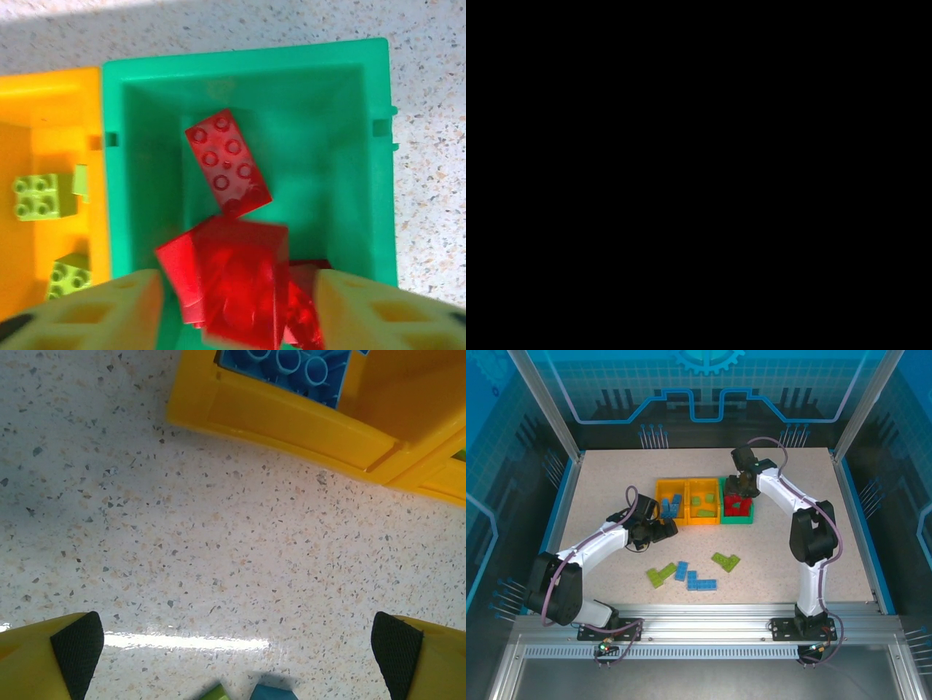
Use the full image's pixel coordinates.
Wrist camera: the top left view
What tool-frame translation puts the tip on the blurred red studded plastic brick at 240,285 (centimeters)?
Your fingertips get to the blurred red studded plastic brick at 240,285 if you move the hand 0.1cm right, 1.4cm down and 1.2cm forward.
Tell me whether the jaws would still fall short of the green rectangular plastic bin at 247,64 once pushed 9.3cm along their axis.
no
How far must I translate sideways so my jaws align with the green rectangular plastic bin at 247,64 (centimeters)?
The left-right offset of the green rectangular plastic bin at 247,64 with respect to the end effector is 0.4cm right.
